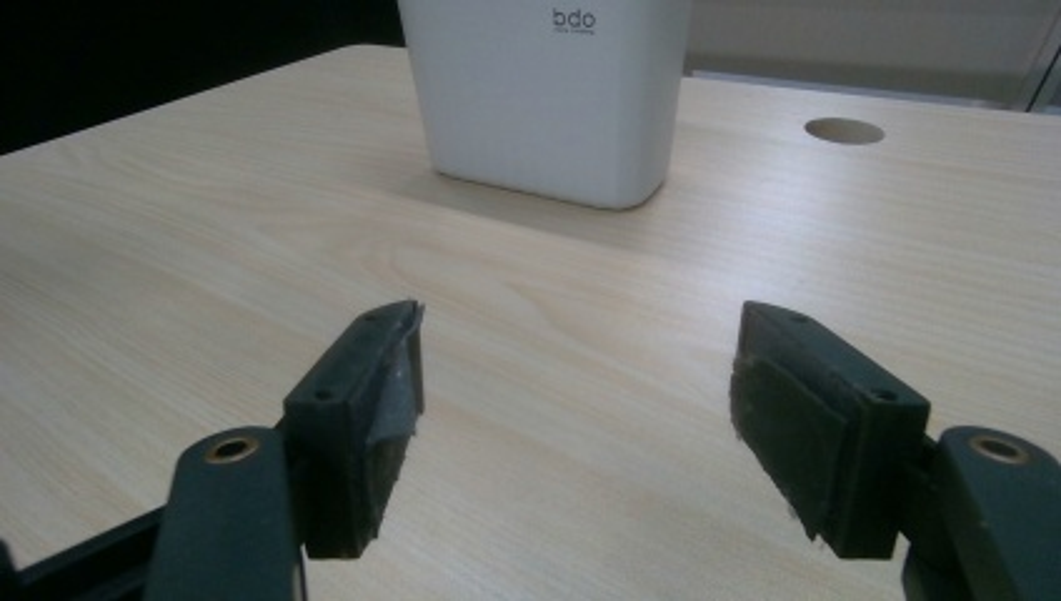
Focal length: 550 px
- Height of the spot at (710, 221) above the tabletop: 0.0 inches
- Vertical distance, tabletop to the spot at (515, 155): 1.0 inches
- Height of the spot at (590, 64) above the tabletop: 3.1 inches
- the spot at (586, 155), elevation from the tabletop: 1.2 inches
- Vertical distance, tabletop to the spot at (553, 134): 1.6 inches
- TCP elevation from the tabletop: 2.9 inches
